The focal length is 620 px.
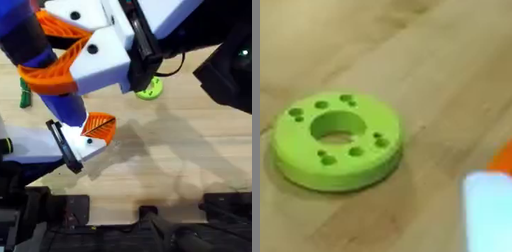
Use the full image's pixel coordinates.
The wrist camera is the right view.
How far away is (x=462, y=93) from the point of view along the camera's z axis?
490 millimetres

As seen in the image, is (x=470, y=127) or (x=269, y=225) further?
(x=470, y=127)

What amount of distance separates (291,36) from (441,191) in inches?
9.20

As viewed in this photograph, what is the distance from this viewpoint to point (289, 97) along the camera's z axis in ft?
1.591

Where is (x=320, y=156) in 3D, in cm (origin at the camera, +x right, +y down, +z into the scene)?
(-4.2, 1.9, 40.4)

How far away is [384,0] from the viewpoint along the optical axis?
24.28 inches

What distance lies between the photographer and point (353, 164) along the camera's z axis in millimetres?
395

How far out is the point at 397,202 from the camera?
39.7cm

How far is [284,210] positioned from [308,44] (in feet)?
0.654

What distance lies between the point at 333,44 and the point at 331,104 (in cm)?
11.8

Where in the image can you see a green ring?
(336, 139)

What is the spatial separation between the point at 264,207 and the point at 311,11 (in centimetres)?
26.1

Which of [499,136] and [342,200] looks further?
[499,136]

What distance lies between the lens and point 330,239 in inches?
14.71

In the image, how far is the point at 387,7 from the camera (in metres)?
0.604

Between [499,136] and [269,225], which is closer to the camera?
[269,225]

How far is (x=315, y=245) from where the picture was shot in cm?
36.9

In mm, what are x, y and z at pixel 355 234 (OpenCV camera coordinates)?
(-18, 65, 376)
